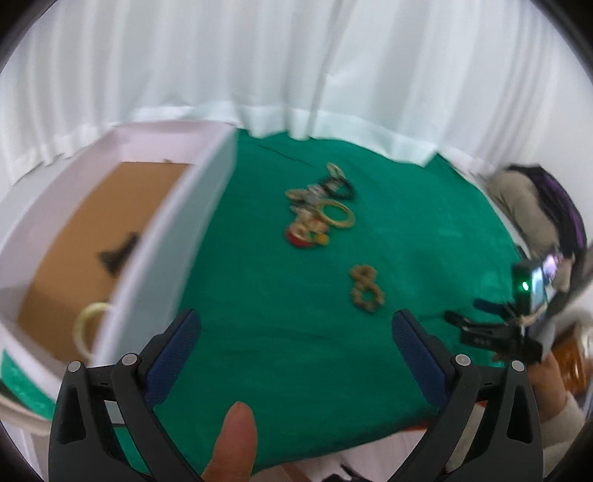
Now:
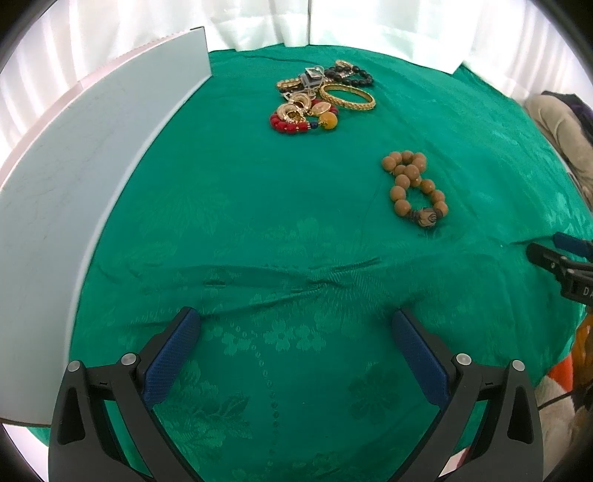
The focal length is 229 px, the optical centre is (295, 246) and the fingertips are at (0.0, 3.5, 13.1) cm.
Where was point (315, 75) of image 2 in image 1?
[315, 195]
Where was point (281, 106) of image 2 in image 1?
[291, 223]
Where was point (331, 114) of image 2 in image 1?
[323, 234]
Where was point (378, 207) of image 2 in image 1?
[343, 300]
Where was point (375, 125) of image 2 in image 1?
[350, 240]
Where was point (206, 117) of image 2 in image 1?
[239, 220]
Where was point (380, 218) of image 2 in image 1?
[343, 306]
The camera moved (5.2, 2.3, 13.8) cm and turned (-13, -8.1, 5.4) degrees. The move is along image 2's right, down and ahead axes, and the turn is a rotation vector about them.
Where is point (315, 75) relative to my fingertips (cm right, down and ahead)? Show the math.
In image 1: (315, 195)
Lens distortion: too large to triangulate
Depth by eye ≈ 22.4 cm
Right of the camera ≈ 2.5 cm
Down from the camera ≈ -21.1 cm
From the fingertips = (right, down, depth) - fingertips = (2.5, -21.1, 22.4) - (0.0, 3.5, 13.1) = (2.5, -24.6, 9.3) cm
Would the fingertips close on that exact spot? no
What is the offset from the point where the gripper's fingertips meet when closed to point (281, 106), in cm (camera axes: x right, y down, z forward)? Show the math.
In image 1: (291, 223)
Lens distortion: too large to triangulate
Depth by eye ≈ 19.0 cm
Right of the camera ≈ -1.4 cm
Down from the camera ≈ -13.4 cm
From the fingertips = (right, down, depth) - fingertips = (-1.4, -13.4, 19.0) - (0.0, 3.5, 13.1) = (-1.4, -16.9, 5.9) cm
Would the fingertips close on that exact spot? no
